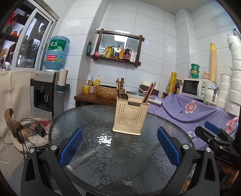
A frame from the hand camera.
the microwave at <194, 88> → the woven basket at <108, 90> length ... 1.055 metres.
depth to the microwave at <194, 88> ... 0.863 metres.
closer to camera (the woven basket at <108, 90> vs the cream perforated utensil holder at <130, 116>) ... The cream perforated utensil holder.
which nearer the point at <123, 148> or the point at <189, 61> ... The point at <123, 148>.
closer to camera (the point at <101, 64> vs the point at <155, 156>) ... The point at <155, 156>.
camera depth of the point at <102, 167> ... 0.200 metres.
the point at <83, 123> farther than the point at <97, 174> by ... 0.248 metres.
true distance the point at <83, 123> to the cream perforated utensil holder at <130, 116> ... 0.233 metres.
